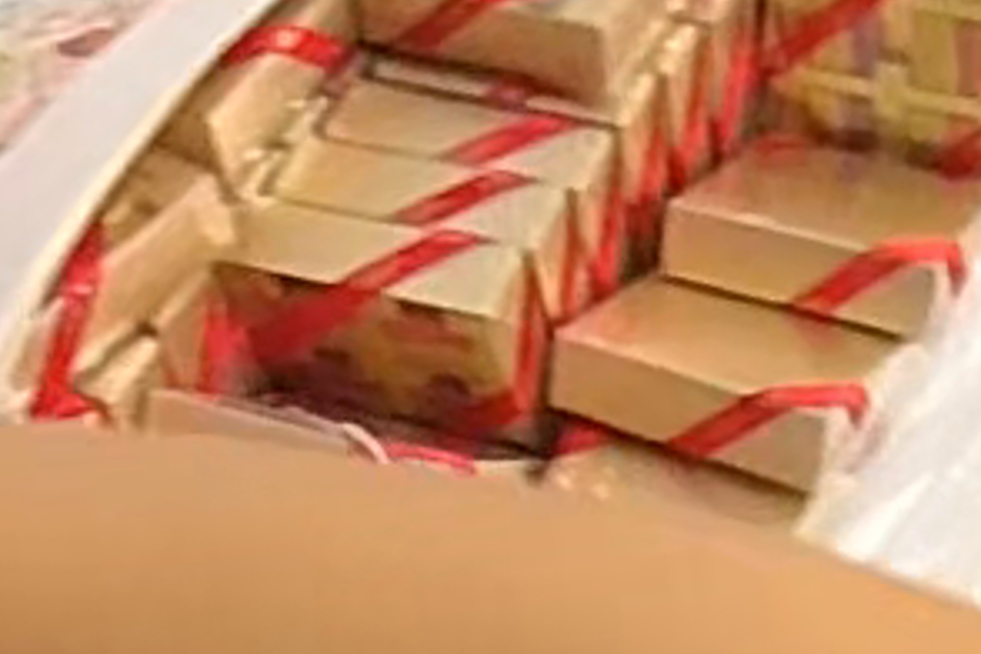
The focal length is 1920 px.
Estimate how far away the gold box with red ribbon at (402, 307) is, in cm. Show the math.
Edge pixels: (220, 279), (547, 332)
Actual size ~ 12.4 cm
Size in pixels = sqrt((547 - 220)**2 + (332 - 279)**2) = 331 px
Depth = focal length * actual size / size in pixels = 1920 * 12.4 / 331 = 71.9 cm
